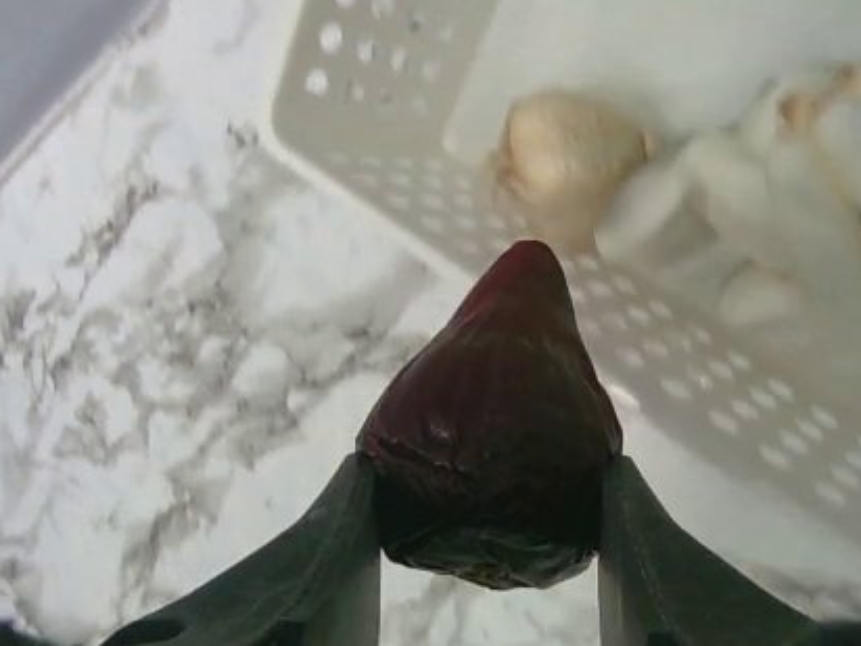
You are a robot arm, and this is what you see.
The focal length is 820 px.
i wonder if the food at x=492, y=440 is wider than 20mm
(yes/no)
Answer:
Yes
